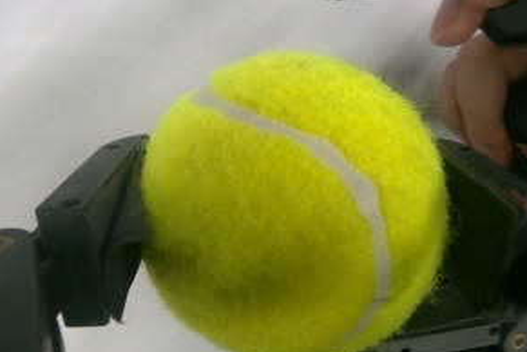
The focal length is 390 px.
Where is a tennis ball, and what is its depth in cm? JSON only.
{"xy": [294, 182], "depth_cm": 7.4}
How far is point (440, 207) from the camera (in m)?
0.082
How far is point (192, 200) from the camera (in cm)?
8.0
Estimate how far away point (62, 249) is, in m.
0.074
